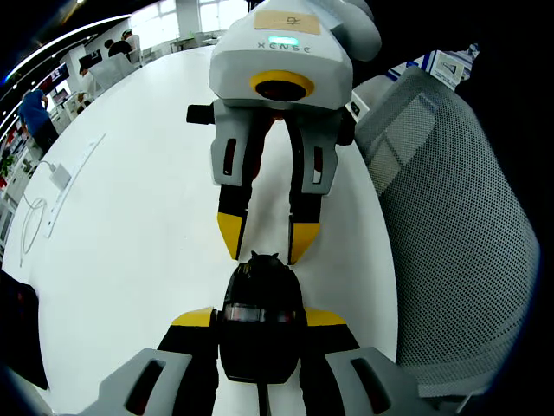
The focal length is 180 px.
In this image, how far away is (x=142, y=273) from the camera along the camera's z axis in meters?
0.16

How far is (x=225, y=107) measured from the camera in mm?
112

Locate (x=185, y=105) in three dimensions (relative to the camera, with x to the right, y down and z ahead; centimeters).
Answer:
(-18.7, -26.0, 33.1)

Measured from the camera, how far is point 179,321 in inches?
3.03

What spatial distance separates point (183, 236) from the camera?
185mm

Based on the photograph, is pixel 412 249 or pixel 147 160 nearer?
pixel 412 249

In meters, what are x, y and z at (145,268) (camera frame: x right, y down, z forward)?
(-0.132, 0.053, 0.164)

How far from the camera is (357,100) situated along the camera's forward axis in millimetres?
468

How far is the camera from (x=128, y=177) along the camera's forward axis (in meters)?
0.22

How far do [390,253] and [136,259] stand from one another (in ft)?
0.98

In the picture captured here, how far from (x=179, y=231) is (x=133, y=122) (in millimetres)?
356

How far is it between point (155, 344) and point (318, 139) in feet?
0.76

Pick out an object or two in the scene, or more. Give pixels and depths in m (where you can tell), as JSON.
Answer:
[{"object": "grey mesh chair", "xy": [450, 217]}, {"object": "tape measure", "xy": [260, 321], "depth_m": 0.078}]

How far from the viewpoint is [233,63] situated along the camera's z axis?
0.05 m

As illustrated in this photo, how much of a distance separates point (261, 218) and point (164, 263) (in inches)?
4.59

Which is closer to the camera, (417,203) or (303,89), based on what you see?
(303,89)

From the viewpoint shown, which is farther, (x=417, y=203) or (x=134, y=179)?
(x=134, y=179)

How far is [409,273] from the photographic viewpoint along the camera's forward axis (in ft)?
0.60
